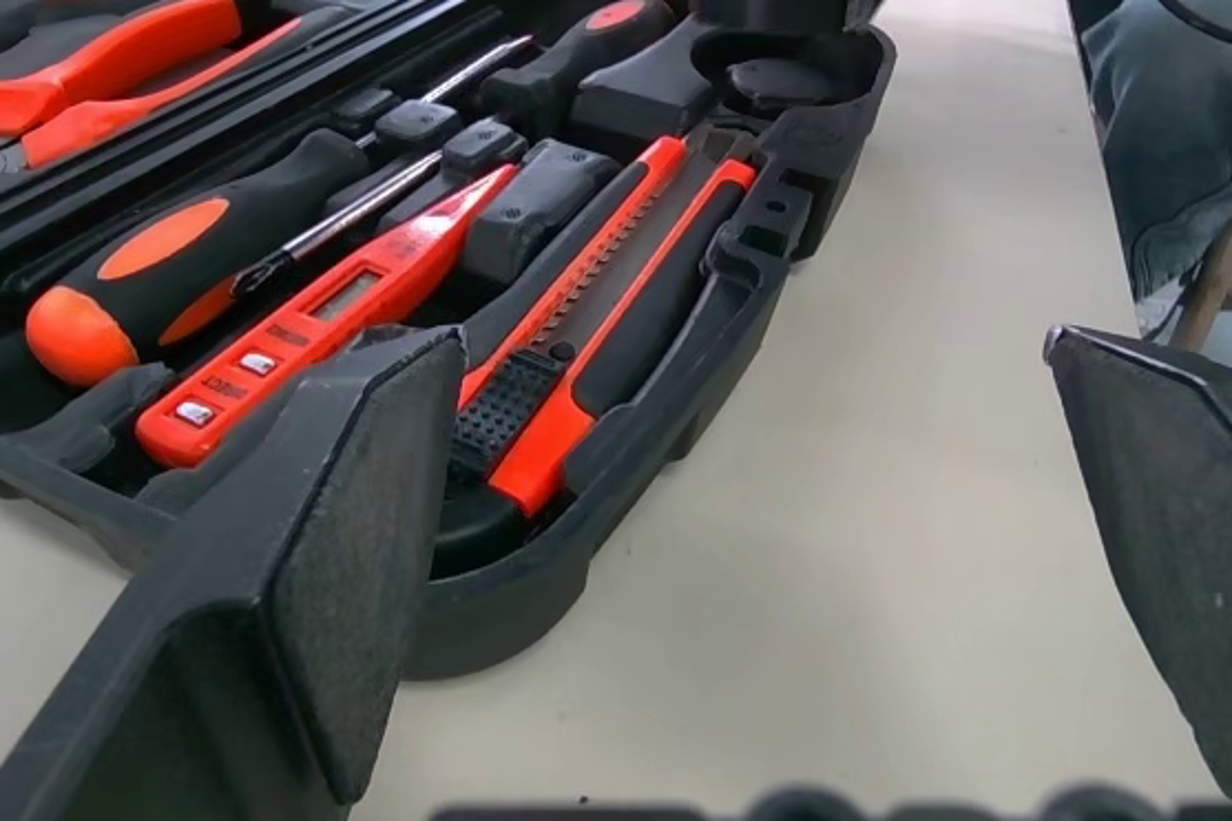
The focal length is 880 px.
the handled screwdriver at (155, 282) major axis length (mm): 79
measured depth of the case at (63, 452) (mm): 135
